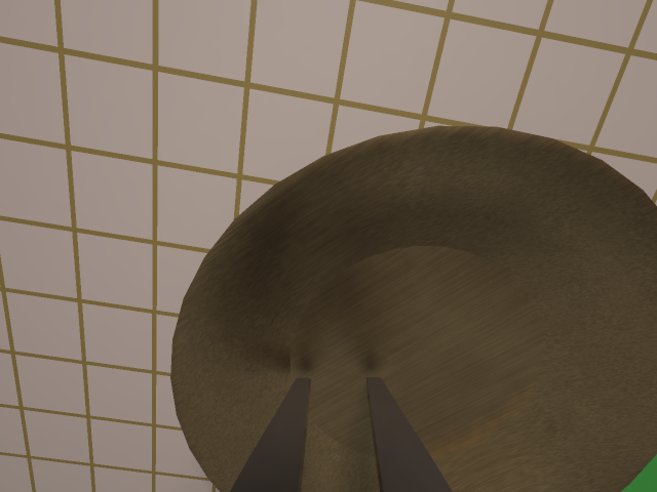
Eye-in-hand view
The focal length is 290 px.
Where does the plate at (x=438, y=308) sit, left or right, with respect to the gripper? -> I'm going with right.
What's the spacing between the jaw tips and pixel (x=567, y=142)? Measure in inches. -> About 5.4 inches straight-line.
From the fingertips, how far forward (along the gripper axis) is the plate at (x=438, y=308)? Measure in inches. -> That'd be 0.3 inches.
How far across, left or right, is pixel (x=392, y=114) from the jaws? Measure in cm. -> Roughly 2.0 centimetres to the right.
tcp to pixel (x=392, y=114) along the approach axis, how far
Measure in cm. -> About 1.4 centimetres along the axis.
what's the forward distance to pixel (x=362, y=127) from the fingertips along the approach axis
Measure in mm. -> Something like 14 millimetres.
